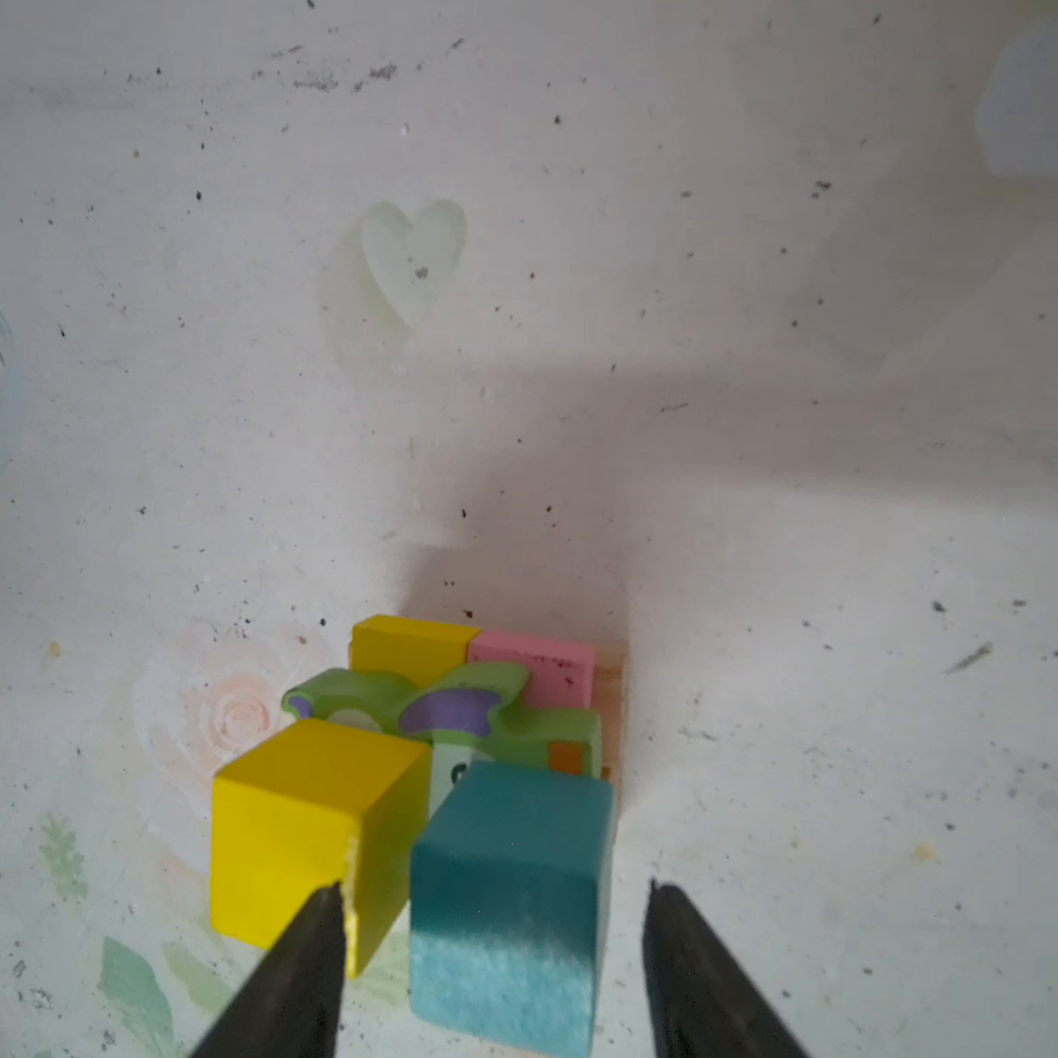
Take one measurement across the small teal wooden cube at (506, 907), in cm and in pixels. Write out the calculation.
True span ≈ 3.1 cm
Opposite edges: (410, 895), (606, 920)
Span in pixels = √((606 − 410)² + (920 − 895)²) = 198 px
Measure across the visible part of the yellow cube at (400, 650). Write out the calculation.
True span ≈ 2.9 cm
Opposite edges: (351, 644), (466, 659)
Span in pixels = √((466 − 351)² + (659 − 644)²) = 116 px
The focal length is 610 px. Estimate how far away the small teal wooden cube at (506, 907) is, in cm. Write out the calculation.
Depth = focal length × true span / span in pixels = 610 × 3.1 / 198 = 9.6 cm
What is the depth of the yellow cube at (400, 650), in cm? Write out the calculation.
Depth = focal length × true span / span in pixels = 610 × 2.9 / 116 = 15.2 cm
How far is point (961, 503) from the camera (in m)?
0.149
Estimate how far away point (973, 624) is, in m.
0.151
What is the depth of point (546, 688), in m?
0.136
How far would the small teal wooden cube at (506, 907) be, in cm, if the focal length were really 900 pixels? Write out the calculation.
Depth = focal length × true span / span in pixels = 900 × 3.1 / 198 = 14.1 cm
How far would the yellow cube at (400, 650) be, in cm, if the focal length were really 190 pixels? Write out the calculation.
Depth = focal length × true span / span in pixels = 190 × 2.9 / 116 = 4.8 cm
